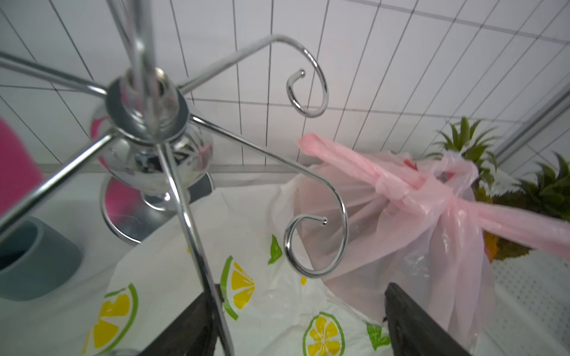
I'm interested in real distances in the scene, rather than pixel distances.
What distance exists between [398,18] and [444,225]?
0.966 ft

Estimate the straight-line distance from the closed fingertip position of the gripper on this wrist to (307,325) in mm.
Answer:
229

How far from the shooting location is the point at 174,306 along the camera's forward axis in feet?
0.868

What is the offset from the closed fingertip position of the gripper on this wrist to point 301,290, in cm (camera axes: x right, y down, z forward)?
(1.2, 10.8, 20.5)

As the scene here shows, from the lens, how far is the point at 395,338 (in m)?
0.082

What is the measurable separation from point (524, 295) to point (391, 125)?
37.2 cm

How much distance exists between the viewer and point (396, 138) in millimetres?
490

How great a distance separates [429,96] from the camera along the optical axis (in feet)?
1.349

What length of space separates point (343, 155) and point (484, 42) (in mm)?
359

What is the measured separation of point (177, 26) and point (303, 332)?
431 millimetres

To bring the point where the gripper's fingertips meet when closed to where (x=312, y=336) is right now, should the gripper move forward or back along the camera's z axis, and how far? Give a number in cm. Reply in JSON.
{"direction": "forward", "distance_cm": 17.3}

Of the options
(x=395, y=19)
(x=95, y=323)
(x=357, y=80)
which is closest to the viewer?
(x=95, y=323)

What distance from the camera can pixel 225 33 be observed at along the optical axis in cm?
29.1

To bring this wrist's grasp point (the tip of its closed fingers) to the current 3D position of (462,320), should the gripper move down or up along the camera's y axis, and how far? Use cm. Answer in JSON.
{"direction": "down", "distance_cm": 8.1}

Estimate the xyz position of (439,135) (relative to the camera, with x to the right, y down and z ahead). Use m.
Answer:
(0.363, -0.102, 0.499)

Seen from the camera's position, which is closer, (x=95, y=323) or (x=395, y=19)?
(x=95, y=323)

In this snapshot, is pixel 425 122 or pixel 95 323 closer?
pixel 95 323

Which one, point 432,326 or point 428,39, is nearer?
point 432,326

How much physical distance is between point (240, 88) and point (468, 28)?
15.08 inches

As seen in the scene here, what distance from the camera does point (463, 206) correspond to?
0.600 ft

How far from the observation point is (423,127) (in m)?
0.472

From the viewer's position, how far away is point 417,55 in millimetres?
348

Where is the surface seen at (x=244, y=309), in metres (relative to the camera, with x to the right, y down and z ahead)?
(-0.068, 0.170, 0.275)

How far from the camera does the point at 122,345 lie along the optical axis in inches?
9.21

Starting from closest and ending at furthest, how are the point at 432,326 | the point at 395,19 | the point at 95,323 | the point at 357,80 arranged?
the point at 432,326 < the point at 95,323 < the point at 395,19 < the point at 357,80

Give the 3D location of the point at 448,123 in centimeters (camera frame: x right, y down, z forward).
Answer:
(36.5, -12.2, 47.2)

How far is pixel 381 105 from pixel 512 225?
30.2cm
